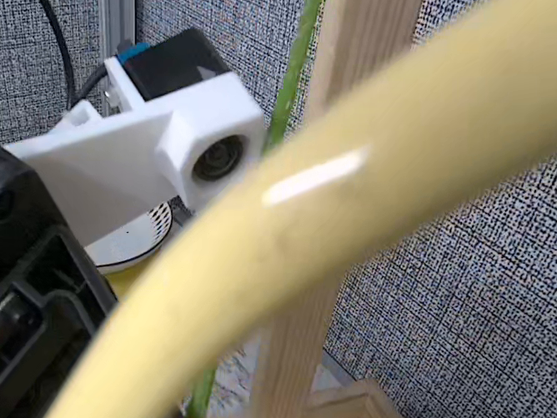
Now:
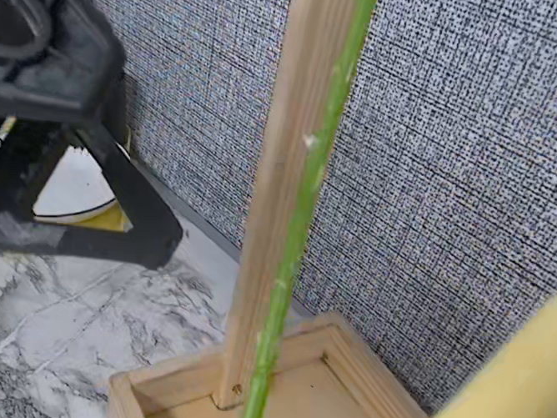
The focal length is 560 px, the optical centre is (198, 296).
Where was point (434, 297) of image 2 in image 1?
[478, 371]
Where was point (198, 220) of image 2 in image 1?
hidden
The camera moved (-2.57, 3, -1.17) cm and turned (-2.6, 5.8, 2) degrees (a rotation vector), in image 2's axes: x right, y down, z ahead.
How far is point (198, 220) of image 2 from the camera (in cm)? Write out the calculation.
In image 1: hidden, so can't triangulate
Estimated depth ≈ 75.4 cm
